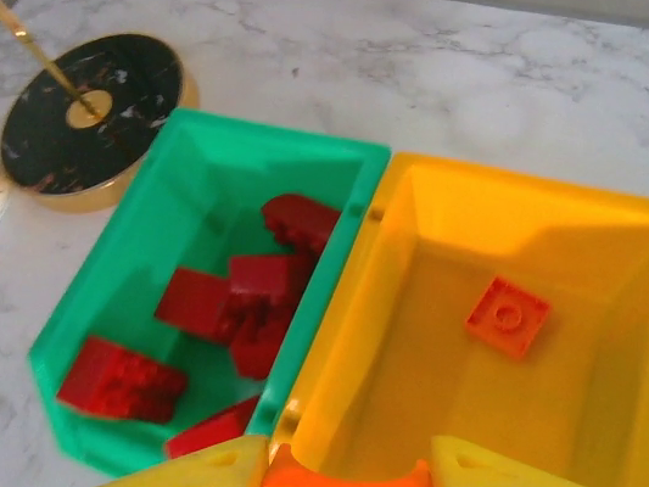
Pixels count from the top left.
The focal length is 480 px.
How long does the green plastic bin at pixel [188, 212] measure from end to end (cm)?
Answer:
18.2 cm
Work out how far the yellow-orange bin at pixel [396, 374] is from the camera's viewpoint. I need it in cm.
Answer:
24.5 cm
If you stretched a string from the yellow-orange bin at pixel [396, 374] straight to the green plastic bin at pixel [188, 212], how long would it be (cm)?
Answer:
14.4 cm
